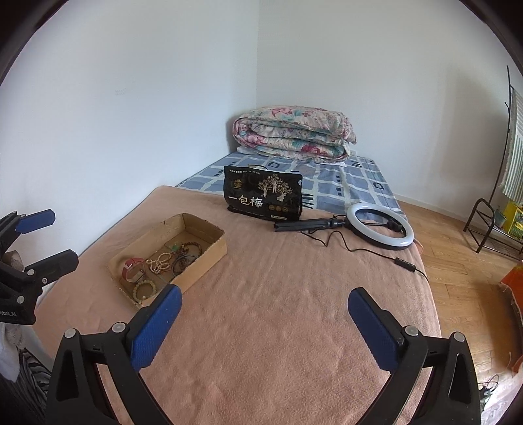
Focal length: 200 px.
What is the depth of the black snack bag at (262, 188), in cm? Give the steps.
True size ≈ 14.3 cm
Edge pixels: (259, 218), (265, 170)
Apparent size = √((265 - 259)² + (218 - 170)²) = 48 px
Distance = focal length × true size / apparent size = 200 × 14.3 / 48 = 59.6 cm
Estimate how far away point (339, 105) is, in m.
1.275
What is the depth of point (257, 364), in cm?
26.9
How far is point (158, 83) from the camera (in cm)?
55.9
